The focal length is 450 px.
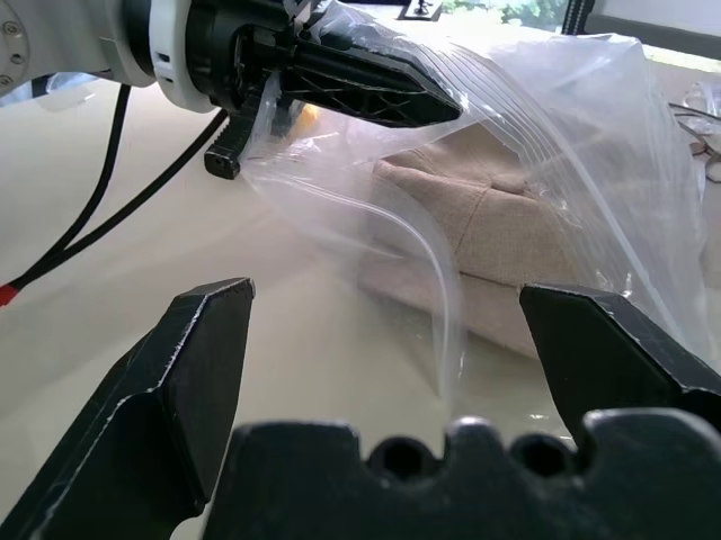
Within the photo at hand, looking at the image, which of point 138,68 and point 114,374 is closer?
point 114,374

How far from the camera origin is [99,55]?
0.168m

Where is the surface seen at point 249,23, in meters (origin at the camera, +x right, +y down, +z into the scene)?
(-0.038, -0.089, 0.158)

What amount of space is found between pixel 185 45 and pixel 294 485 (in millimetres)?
167

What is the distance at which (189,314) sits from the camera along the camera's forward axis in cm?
7.1

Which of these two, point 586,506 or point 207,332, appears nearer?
point 586,506

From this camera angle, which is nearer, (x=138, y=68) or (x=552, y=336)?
(x=552, y=336)

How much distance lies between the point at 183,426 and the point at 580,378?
2.60 inches

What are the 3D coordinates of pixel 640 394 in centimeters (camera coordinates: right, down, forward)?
(4.2, 1.8, 6.3)

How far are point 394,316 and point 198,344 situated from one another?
0.173 meters

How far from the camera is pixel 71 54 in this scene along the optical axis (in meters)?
0.162

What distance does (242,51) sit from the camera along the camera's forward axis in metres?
0.165

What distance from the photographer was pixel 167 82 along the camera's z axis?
0.171 meters

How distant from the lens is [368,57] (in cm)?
17.0

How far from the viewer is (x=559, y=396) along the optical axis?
8.5 centimetres

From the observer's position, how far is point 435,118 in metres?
0.179

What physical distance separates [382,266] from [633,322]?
7.15 inches

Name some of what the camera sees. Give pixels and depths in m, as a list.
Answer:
- cap (496,235): 0.211 m
